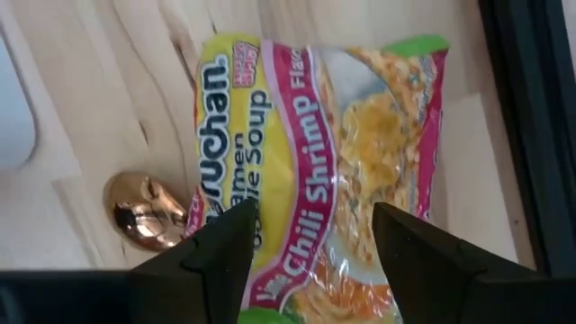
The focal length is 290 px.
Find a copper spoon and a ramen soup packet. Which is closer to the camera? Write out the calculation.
Copper spoon: pixel (148, 216), depth ≈ 16.5 cm
Ramen soup packet: pixel (319, 116), depth ≈ 11.9 cm
Depths: 11.9 < 16.5
Closer: ramen soup packet
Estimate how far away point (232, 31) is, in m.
0.152
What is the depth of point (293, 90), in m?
0.118
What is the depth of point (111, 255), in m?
0.178
